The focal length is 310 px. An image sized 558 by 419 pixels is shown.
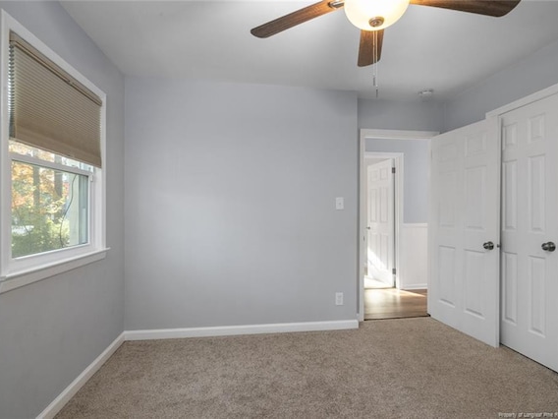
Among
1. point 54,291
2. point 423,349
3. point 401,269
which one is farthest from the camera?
point 401,269

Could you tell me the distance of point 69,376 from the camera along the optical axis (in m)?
1.98

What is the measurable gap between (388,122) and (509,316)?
2.19 metres

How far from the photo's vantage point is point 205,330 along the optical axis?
9.61 feet

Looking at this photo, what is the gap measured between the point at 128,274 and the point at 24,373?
1.31 m

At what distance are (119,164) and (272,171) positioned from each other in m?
1.37

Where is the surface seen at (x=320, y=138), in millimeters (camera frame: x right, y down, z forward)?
(423, -716, 3078)

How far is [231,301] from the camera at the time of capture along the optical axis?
2.98 metres

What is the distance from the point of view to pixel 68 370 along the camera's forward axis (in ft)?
6.44

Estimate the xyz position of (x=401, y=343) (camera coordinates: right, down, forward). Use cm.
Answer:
(110, 120, 272)

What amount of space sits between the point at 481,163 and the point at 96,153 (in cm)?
324

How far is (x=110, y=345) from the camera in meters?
2.57

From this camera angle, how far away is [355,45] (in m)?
2.26

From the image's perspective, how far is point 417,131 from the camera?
343cm

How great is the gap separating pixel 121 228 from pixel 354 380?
2282 millimetres

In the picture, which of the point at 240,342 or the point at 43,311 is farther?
the point at 240,342

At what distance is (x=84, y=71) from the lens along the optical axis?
2165 mm

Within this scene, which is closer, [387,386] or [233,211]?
[387,386]

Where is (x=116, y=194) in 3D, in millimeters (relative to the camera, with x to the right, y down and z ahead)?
(-1394, -132, 2701)

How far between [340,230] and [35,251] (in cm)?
240

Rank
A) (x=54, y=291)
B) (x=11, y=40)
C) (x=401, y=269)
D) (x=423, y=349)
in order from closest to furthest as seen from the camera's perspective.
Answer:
(x=11, y=40), (x=54, y=291), (x=423, y=349), (x=401, y=269)

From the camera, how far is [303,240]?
307 centimetres

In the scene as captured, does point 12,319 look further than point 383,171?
No
